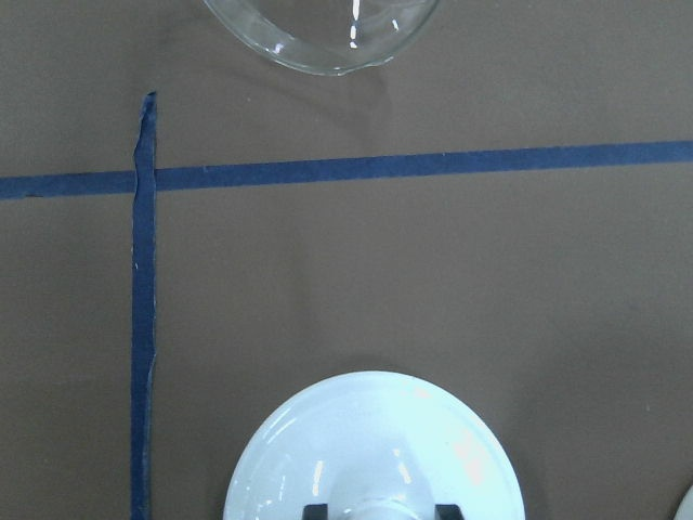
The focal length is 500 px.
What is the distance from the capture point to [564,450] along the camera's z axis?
0.644ft

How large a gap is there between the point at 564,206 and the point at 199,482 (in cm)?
18.4

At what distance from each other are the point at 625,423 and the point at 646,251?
0.07m

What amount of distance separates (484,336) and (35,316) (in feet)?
0.59

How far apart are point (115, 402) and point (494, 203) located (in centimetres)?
17.2

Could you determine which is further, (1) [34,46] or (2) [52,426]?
(1) [34,46]

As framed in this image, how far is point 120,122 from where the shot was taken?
21.5cm

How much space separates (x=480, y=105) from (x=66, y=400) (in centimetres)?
20.8

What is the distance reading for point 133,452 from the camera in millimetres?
192

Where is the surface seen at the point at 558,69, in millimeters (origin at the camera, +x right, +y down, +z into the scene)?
(94, -86, 224)

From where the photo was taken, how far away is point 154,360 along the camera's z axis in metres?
0.20

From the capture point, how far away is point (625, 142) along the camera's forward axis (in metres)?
0.22

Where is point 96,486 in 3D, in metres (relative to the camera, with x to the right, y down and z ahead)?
(-0.095, 0.085, 0.190)

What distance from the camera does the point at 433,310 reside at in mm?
204

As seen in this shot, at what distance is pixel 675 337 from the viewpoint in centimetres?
20.5

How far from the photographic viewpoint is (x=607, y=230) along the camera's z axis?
212 millimetres

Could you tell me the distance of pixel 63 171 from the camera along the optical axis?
211 mm

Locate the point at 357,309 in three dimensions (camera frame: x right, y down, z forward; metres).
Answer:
(0.004, 0.019, 0.204)

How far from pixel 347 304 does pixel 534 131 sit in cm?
11.1

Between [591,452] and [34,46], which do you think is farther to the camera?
[34,46]
